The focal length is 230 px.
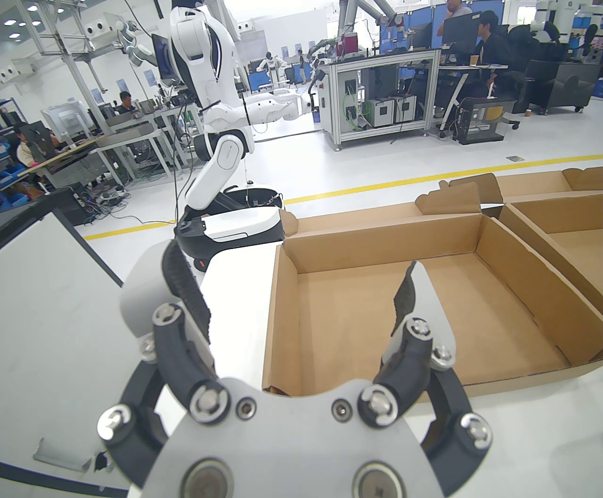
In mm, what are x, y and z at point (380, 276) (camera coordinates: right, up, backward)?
(136, -38, -351)

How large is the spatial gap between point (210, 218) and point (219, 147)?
42.1 centimetres

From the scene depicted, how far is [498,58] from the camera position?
7.629 ft

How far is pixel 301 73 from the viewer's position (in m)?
4.426

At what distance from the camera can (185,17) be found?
79.8 centimetres

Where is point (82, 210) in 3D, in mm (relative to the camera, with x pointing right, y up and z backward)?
(-2615, 513, -2638)

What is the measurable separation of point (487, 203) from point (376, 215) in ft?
0.788

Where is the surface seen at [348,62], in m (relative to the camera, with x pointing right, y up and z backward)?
(0.590, 2.057, -2.343)

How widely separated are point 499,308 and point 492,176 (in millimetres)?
219

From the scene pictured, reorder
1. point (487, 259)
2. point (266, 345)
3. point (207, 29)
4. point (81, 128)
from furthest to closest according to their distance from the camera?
point (81, 128) → point (207, 29) → point (487, 259) → point (266, 345)

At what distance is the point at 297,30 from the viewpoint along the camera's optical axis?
4.052 metres

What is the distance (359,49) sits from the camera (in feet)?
8.234

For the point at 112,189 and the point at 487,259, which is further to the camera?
the point at 112,189

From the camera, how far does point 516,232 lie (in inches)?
12.23

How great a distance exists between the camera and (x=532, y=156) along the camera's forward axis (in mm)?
2054

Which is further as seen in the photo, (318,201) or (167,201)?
(167,201)

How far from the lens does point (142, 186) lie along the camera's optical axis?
3231 mm

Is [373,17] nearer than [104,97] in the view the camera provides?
Yes

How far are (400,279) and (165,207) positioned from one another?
9.181ft

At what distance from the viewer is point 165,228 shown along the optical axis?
214.9 centimetres

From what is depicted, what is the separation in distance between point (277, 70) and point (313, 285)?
5437 mm

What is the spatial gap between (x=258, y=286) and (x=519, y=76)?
152.75 inches

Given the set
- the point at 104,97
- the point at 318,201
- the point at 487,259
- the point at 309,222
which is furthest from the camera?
the point at 104,97
